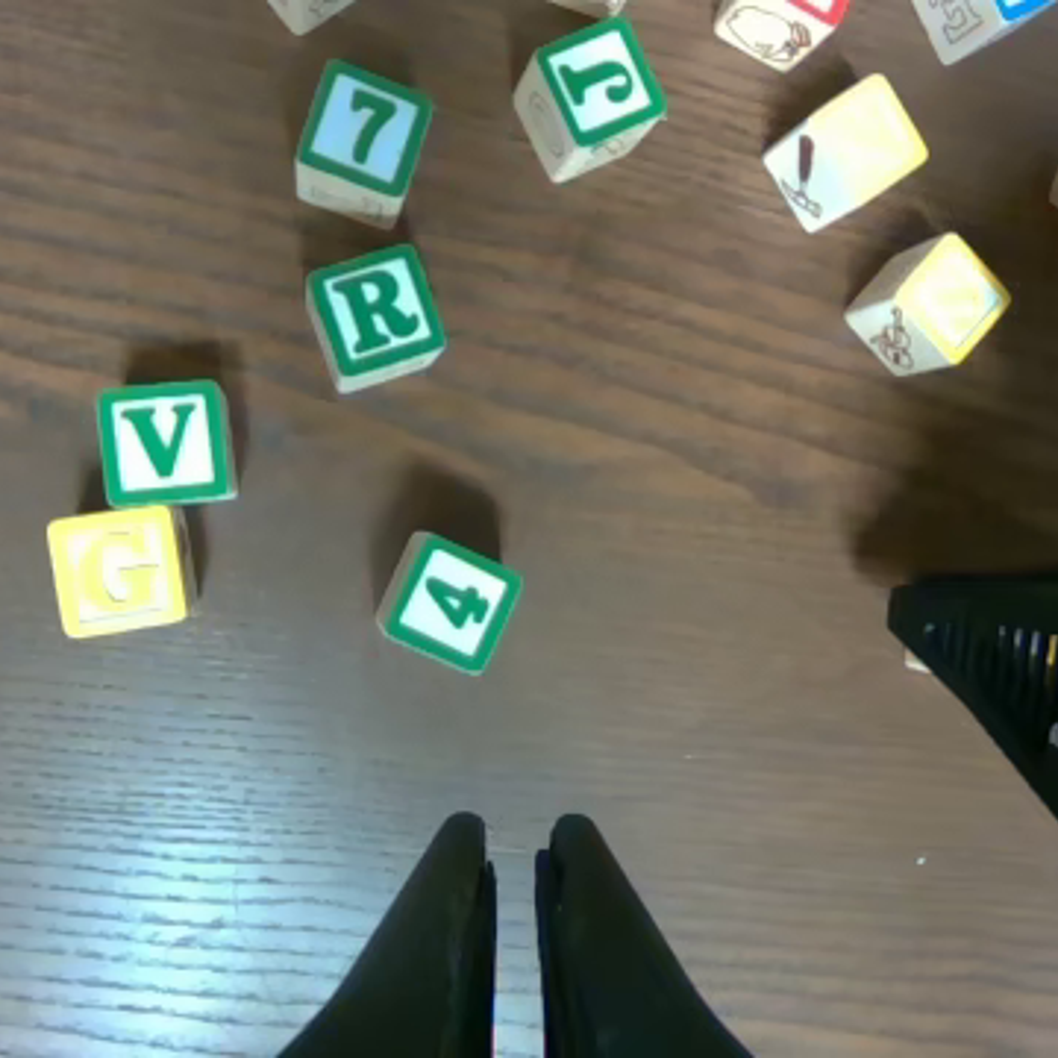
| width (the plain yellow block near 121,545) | 1.2 inches. |
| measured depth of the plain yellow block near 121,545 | 9.5 inches. |
